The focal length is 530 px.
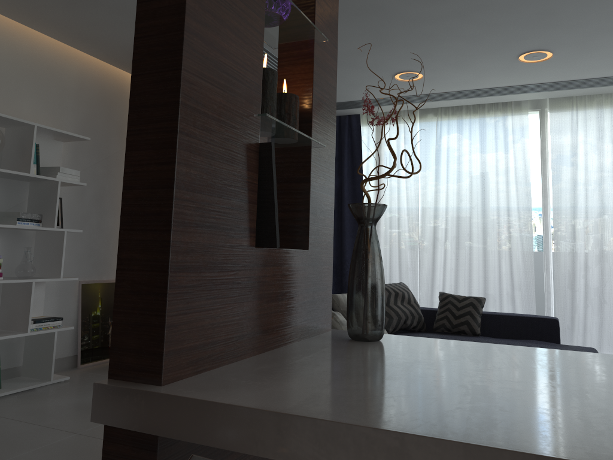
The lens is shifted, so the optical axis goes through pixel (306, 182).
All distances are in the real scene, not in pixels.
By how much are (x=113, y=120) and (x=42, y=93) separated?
2.46 ft

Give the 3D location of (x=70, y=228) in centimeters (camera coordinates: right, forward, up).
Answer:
(-192, 431, -37)

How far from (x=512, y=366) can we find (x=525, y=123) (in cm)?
475

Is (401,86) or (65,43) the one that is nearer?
(65,43)

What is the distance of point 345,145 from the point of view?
19.6ft

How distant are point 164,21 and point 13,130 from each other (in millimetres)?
3384

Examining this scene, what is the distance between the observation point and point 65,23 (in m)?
3.77

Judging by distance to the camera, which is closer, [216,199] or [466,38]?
[216,199]

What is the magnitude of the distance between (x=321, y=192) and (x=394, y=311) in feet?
11.0

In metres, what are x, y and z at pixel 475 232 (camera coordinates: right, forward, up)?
(1.72, 5.40, -0.50)

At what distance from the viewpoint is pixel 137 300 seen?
33.6 inches

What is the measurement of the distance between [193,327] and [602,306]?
4.91 meters

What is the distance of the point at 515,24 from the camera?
3.58 m

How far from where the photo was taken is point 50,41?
4.18 meters

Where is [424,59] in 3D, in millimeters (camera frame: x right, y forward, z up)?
(953, 4263, 993)

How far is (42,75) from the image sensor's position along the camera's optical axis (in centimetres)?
411

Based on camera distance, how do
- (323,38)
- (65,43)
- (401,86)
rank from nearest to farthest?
(323,38) → (65,43) → (401,86)

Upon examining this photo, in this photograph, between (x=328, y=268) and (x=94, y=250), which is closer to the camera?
(x=328, y=268)

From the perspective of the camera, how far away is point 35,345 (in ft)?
12.6

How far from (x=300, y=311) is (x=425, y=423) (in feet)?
2.10

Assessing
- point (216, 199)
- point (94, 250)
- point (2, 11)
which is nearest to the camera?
point (216, 199)

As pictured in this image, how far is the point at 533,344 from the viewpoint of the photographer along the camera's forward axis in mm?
4157

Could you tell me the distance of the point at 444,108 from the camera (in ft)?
18.7
